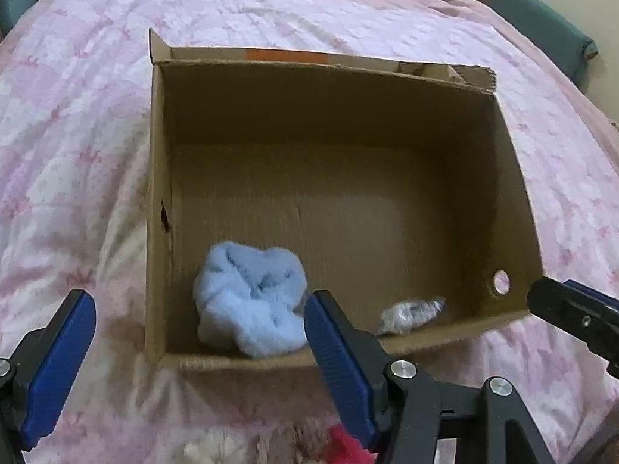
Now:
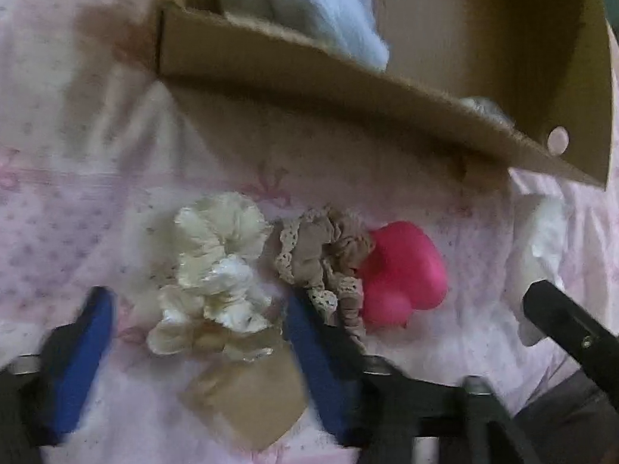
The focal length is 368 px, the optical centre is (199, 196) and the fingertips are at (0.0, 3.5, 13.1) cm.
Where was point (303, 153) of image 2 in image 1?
[271, 387]
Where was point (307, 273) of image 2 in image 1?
out of view
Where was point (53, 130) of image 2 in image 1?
[104, 402]
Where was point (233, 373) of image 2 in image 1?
out of view
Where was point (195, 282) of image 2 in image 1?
out of view
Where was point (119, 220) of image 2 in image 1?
[153, 451]
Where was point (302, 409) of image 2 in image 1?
out of view
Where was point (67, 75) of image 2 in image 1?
[106, 368]
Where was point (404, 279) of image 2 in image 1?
[356, 457]
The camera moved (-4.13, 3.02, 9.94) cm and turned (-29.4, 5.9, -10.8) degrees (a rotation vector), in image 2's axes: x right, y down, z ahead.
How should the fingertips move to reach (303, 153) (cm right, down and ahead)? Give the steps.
Same point in image 1: (271, 387)
Lens distortion: large, but it mostly cancels out here
With the camera's turn undone = (271, 387) rotated by (29.4, -5.9, 10.8) degrees = (210, 189)
Shift in x = 210 - 303 = -93 px
Pixels from centre = 210 - 199 = 11 px
Depth = (focal length * move right - pixels from centre * move ahead) / shift = (368 * (-4.13) - 11 * 9.94) / (-93) = (-1519.84 - 109.34) / (-93) = -1629.18 / (-93) = 17.5 cm
Right of the camera ≈ 5.1 cm
Down from the camera ≈ -2.1 cm
Offset = (right, down, depth) - fingertips = (5.1, -2.1, 17.5) - (0.0, 3.5, 13.1) = (5.1, -5.6, 4.4) cm
Would closing now pinch that exact spot? no
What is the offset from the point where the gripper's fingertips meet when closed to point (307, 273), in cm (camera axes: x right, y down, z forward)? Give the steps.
Same point in image 1: out of view, so can't triangulate
Depth ≈ 15.2 cm
Right of the camera ≈ 4.7 cm
Down from the camera ≈ 3.3 cm
Offset = (right, down, depth) - fingertips = (4.7, 3.3, 15.2) - (0.0, 3.5, 13.1) = (4.7, -0.2, 2.1) cm
Would closing now pinch that exact spot? no
